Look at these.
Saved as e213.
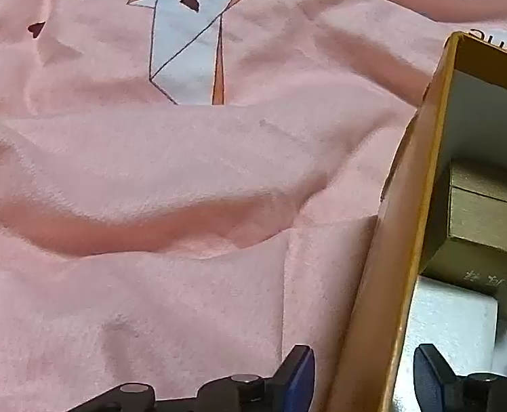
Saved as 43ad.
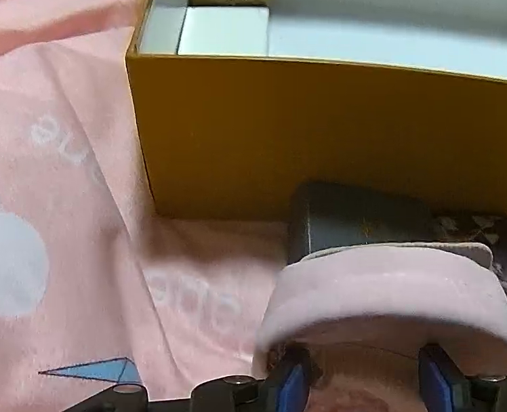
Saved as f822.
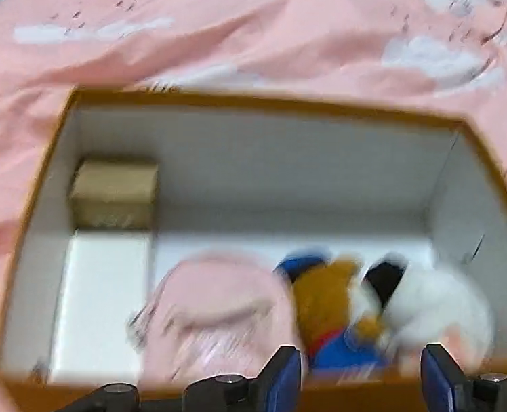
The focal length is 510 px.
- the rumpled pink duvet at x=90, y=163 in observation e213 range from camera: 21.7 centimetres
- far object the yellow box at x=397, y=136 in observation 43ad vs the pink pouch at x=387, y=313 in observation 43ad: the yellow box
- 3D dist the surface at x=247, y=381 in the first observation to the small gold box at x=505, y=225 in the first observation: 14.3 centimetres
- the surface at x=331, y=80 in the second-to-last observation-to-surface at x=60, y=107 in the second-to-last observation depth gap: 4.3 centimetres
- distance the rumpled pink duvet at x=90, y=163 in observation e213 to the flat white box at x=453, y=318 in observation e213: 17.3 centimetres
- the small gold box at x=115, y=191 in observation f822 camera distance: 34.4 centimetres
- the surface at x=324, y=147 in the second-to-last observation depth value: 23.0 centimetres
